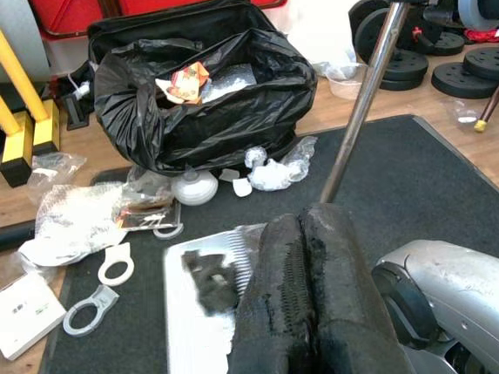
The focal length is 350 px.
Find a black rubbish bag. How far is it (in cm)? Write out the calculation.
Location: (205, 136)
Endpoints: (98, 117), (315, 87)
Size in the image = √((315 − 98)² + (117 − 87)²) = 219 px
Real size ≈ 49.3 cm
Distance from the camera = focal length × real size ÷ size in the image = 350 × 49.3 ÷ 219 = 78.8 cm
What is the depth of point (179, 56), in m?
0.969
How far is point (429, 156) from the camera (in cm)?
93.3
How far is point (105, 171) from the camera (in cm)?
93.0
